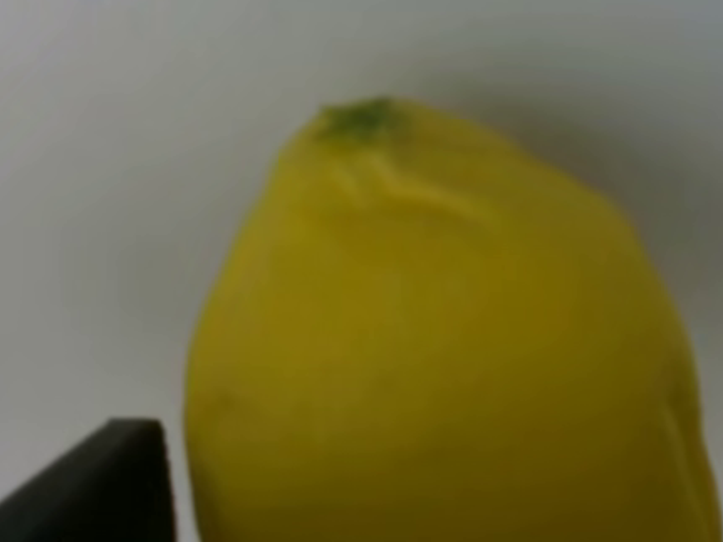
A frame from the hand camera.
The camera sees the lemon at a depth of ten centimetres.
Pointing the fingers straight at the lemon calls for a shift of one centimetre left and two centimetres up.
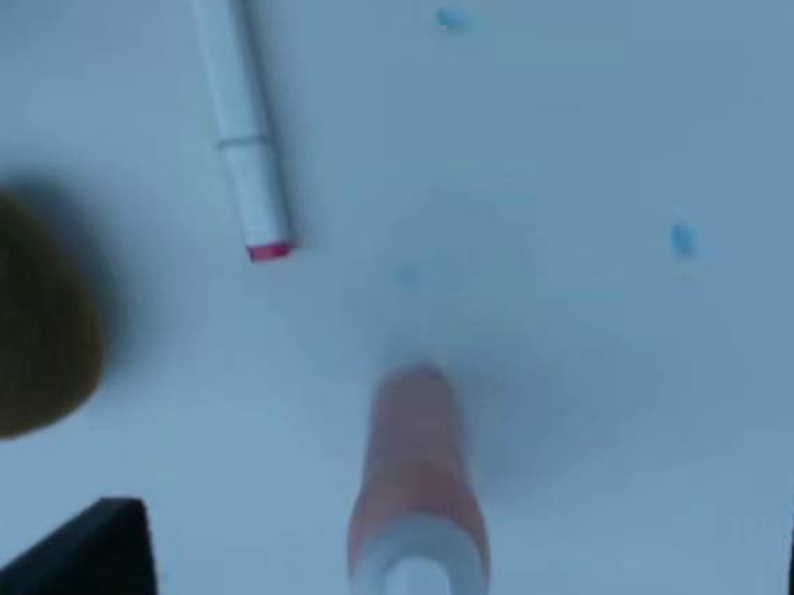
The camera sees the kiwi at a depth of twenty-four centimetres.
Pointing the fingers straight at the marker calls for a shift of six centimetres left and three centimetres up.
